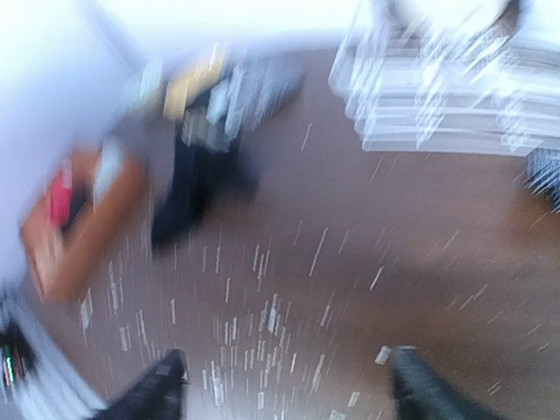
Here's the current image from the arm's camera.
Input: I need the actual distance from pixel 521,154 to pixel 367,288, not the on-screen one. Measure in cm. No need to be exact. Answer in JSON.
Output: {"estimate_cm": 23}
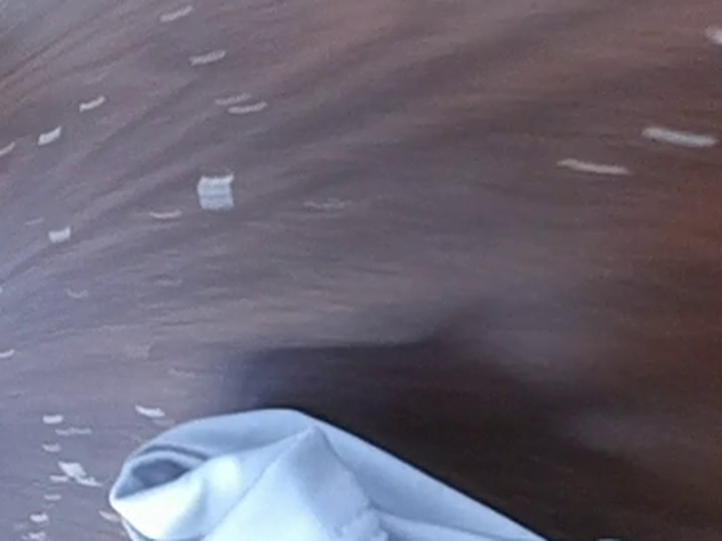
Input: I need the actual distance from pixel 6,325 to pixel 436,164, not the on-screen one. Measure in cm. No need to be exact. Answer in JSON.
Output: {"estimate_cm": 15}
